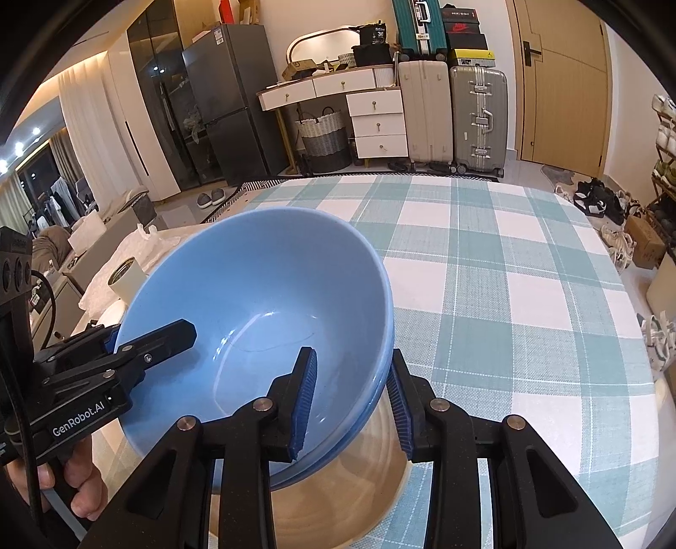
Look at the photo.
Question: How much farther from the viewer is the spot at pixel (504, 105) than the spot located at (127, 275)? Don't use digits.
Answer: Twenty-eight inches

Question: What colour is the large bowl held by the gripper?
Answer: The large bowl is light blue.

Question: I want the one farther from the camera, the spot located at (338, 507) or the spot at pixel (332, 443).
Answer: The spot located at (338, 507)

Question: Estimate the camera's range to the spot at pixel (484, 371). Don't use digits.
Answer: Eight inches

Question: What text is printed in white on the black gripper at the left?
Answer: The text on the gripper reads "GenRobot.AI".

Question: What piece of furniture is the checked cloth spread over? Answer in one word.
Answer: Table

Question: Judging from the image, how far is the spot located at (338, 507) from the spot located at (127, 275)? Don't use digits.
Answer: Twenty-two inches

